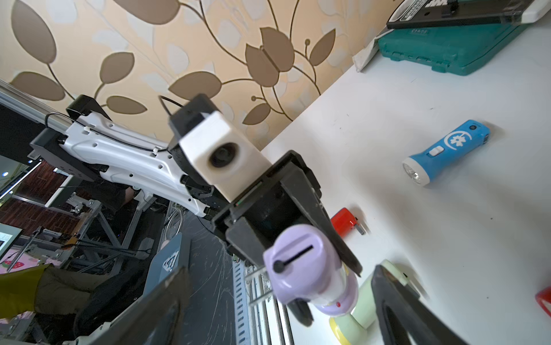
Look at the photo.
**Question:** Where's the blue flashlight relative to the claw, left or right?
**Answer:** Right.

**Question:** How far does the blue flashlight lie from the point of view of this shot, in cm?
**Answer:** 29.7 cm.

